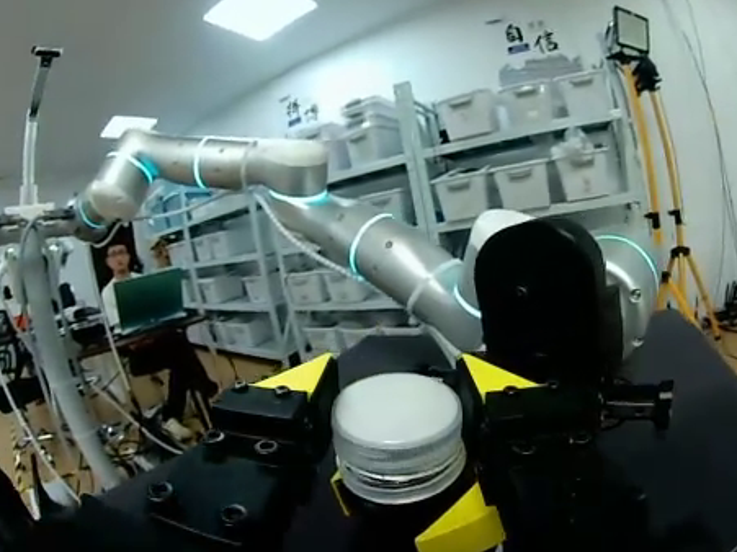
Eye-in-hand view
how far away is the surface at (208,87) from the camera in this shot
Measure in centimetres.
282.3 centimetres.
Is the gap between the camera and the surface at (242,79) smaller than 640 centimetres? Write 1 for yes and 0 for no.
1
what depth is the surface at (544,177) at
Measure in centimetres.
137.1 centimetres.
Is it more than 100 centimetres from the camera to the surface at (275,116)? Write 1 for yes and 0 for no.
1
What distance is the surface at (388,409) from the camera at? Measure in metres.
0.093 metres.
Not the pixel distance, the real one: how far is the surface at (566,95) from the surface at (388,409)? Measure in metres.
1.763 metres.
